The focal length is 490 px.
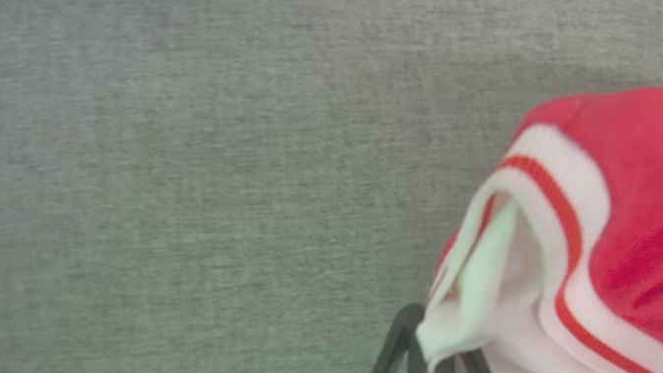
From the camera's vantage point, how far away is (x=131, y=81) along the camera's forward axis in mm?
169

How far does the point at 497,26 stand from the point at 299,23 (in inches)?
2.52

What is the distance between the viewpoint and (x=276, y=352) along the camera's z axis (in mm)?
143

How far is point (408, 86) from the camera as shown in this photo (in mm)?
156

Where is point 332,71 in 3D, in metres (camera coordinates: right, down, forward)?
(0.001, -0.036, 0.160)

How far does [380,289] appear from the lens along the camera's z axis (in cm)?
14.2

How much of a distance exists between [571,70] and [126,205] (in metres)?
0.145

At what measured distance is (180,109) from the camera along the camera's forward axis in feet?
0.538

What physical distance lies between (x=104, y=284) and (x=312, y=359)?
2.54 inches

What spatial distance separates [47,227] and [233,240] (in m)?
0.055

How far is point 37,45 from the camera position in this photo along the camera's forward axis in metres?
0.177

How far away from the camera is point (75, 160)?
0.541ft

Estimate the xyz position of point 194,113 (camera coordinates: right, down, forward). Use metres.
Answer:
(-0.041, -0.022, 0.163)

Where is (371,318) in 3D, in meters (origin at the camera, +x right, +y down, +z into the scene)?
(0.011, 0.039, 0.141)

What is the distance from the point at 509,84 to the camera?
0.152 metres

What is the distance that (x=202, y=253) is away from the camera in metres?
0.152

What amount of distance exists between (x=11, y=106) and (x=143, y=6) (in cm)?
5.1

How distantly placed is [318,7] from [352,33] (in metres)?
0.014
